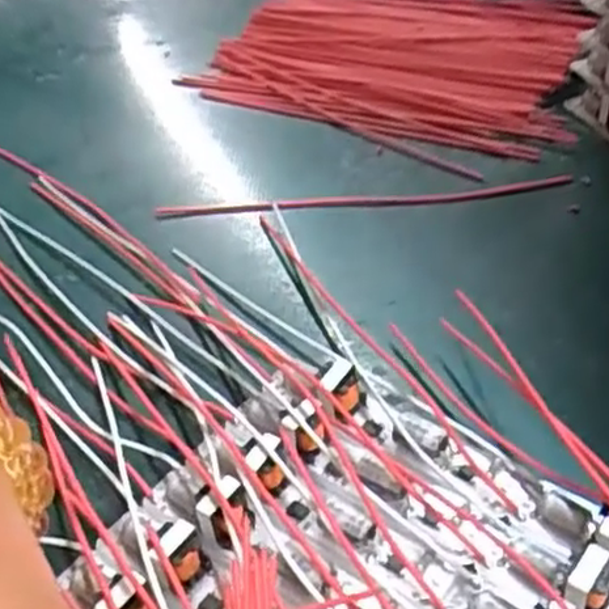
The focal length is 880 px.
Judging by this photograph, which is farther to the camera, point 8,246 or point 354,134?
point 354,134

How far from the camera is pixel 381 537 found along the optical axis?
0.650 ft

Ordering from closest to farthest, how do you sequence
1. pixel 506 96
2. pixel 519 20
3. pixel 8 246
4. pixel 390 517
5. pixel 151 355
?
pixel 390 517 → pixel 151 355 → pixel 8 246 → pixel 506 96 → pixel 519 20

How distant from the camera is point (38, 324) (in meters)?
0.274

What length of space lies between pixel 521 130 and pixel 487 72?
40 millimetres

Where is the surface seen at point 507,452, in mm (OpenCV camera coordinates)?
(49, 36, 211)

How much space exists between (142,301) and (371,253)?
7.5 centimetres

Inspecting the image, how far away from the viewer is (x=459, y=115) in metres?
0.339

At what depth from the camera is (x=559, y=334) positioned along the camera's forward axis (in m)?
0.253

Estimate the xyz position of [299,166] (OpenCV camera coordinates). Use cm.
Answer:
(-0.2, -5.5, 35.4)

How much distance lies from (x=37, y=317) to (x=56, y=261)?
28 millimetres

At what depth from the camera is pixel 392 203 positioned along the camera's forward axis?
11.91 inches

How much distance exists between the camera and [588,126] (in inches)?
12.59

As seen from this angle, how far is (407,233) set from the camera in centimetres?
29.0

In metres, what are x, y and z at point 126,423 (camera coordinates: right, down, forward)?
(-0.048, 0.032, 0.237)

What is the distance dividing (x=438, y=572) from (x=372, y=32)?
254mm

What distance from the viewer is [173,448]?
0.226 m

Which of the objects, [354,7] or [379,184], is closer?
[379,184]

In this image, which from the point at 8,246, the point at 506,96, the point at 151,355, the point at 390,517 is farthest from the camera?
the point at 506,96

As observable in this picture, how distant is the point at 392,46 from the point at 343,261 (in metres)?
0.128

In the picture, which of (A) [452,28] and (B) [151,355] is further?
(A) [452,28]

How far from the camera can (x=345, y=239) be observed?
0.966 feet

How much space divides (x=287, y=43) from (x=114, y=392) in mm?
201
